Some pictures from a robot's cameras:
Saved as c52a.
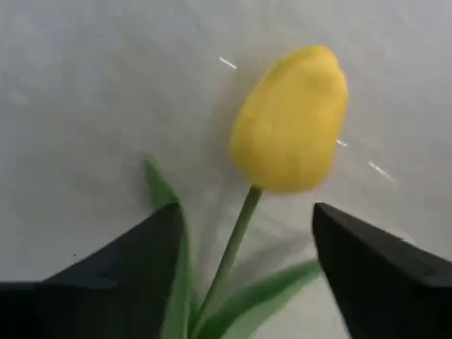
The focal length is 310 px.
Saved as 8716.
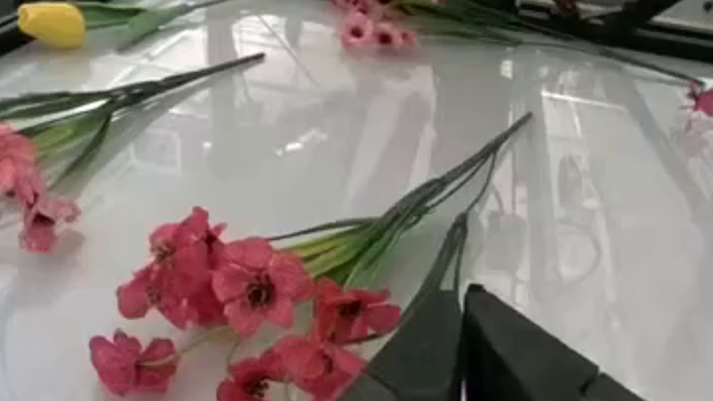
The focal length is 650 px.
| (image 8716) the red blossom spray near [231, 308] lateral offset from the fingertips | Left: 76 mm. |
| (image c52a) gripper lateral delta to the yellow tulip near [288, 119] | Right: 10 mm. |
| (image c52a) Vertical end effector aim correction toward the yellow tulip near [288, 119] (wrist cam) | Up. |
